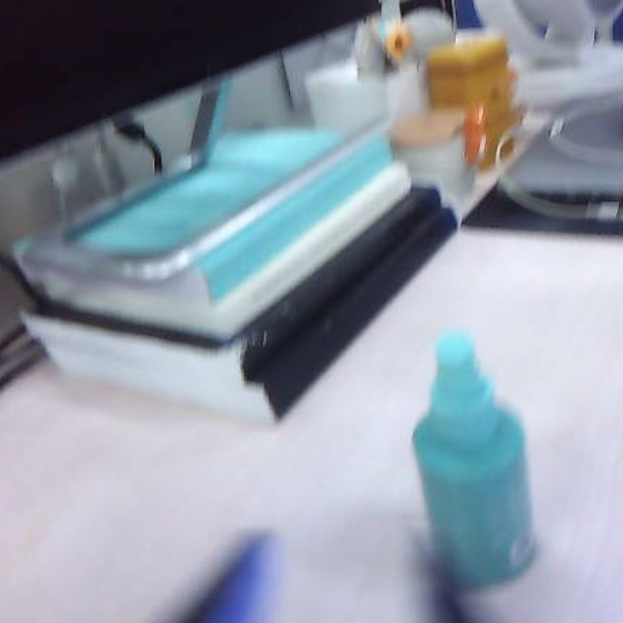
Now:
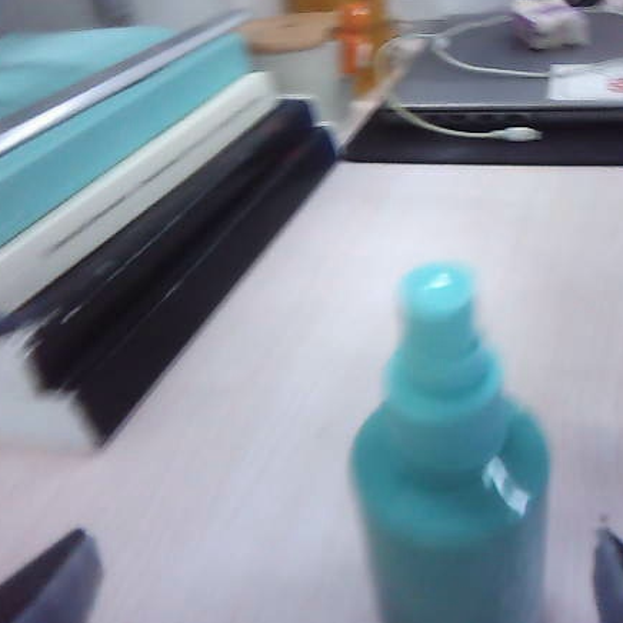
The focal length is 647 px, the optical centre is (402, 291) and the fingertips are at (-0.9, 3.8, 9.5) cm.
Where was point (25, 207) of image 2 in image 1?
[243, 270]
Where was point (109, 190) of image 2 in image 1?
[293, 257]
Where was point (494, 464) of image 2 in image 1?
[490, 442]
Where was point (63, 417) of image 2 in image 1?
[256, 402]
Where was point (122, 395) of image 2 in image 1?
[291, 391]
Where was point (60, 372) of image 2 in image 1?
[255, 373]
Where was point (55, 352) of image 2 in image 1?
[253, 361]
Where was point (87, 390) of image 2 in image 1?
[270, 386]
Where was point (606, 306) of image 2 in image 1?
out of view
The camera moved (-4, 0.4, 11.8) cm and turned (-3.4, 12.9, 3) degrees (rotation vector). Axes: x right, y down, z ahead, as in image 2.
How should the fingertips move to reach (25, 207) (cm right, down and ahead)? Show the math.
Match in image 1: (243, 270)
Lens distortion: small
With the camera's turn undone = (243, 270) rotated by (3.4, -12.9, -3) degrees = (74, 241)
Parallax in x = 74 - 25 = 49 px
Pixels from centre = 74 - 402 = -328 px
Depth = (focal length * move right - pixels from centre * move ahead) / parallax = (647 * (-4) - (-328) * 11.8) / 49 = (-2588 - (-3870.4)) / 49 = 1282.4 / 49 = 26.2 cm
Right of the camera = (x - centre x) * depth / focal length = (25 - 402) * 26.2 / 647 = -15.3 cm
Down from the camera = (y - centre y) * depth / focal length = (207 - 291) * 26.2 / 647 = -3.4 cm
From the fingertips = (right, down, depth) - fingertips = (-15.3, -3.4, 26.2) - (-0.9, 3.8, 9.5) = (-14.4, -7.2, 16.7) cm
Between the fingers? no
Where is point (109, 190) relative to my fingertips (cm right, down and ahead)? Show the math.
Match in image 1: (293, 257)
Lens distortion: small
With the camera's turn undone = (293, 257) rotated by (3.4, -12.9, -3) degrees = (131, 225)
Parallax in y = 225 - 190 = 35 px
Pixels from centre = 225 - 291 = -66 px
Depth = (focal length * move down - pixels from centre * move ahead) / parallax = (647 * 0.4 - (-66) * 11.8) / 35 = (258.8 - (-778.8)) / 35 = 1037.6 / 35 = 29.6 cm
Right of the camera: about -13.3 cm
Down from the camera: about -4.6 cm
From the fingertips = (right, down, depth) - fingertips = (-13.3, -4.6, 29.6) - (-0.9, 3.8, 9.5) = (-12.4, -8.4, 20.1) cm
Between the fingers? no
